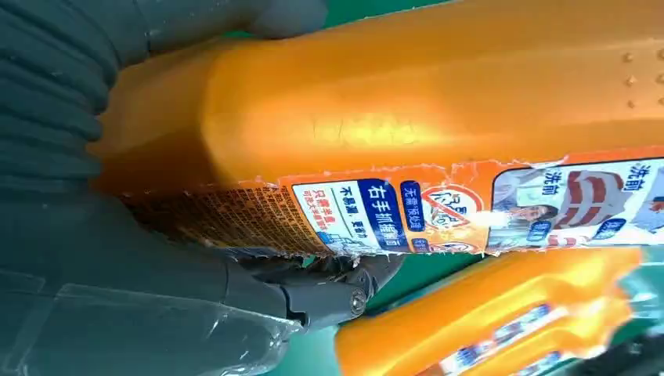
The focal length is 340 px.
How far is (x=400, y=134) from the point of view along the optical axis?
0.08 m

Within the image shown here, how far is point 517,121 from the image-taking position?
7.2 centimetres

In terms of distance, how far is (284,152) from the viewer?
8.7cm
